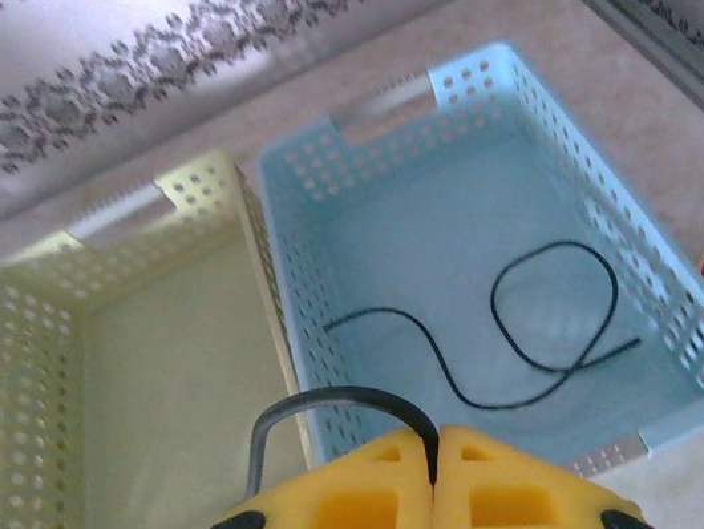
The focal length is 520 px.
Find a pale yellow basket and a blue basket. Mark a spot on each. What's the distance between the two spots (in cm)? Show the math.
Pale yellow basket: pixel (146, 352), depth ≈ 42.2 cm
Blue basket: pixel (408, 219), depth ≈ 41.8 cm
Gap in the image plane ≈ 23.8 cm
Depth gap = 42.2 − 41.8 = 0.4 cm
Total distance = √(gap in the image plane² + depth gap²) = √(23.8² + 0.4²) = 23.8 cm
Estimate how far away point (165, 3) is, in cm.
48.4
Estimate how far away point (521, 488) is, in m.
0.071
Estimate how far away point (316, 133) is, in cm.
39.2
